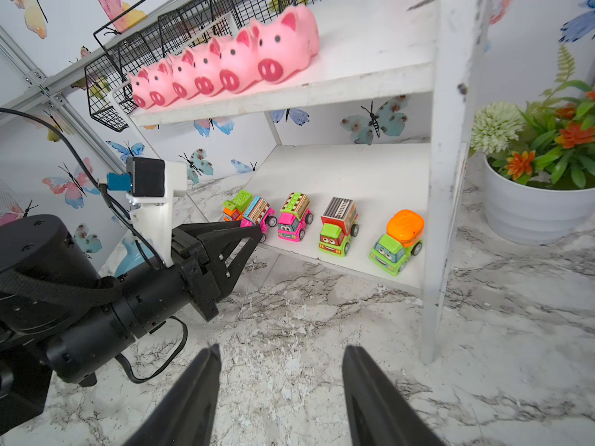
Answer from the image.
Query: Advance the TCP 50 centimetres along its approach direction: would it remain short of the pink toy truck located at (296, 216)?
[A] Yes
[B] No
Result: B
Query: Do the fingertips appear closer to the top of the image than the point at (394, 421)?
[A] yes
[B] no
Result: A
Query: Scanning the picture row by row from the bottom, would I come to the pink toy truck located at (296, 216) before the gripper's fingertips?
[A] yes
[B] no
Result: B
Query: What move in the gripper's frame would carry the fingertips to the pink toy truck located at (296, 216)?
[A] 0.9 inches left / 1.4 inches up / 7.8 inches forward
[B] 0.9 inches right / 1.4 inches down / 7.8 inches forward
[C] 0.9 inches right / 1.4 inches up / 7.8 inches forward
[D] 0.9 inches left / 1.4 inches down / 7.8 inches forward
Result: B
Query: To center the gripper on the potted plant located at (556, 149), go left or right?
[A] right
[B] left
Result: A
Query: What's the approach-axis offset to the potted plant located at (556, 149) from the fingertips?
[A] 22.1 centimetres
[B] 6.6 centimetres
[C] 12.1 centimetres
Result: A
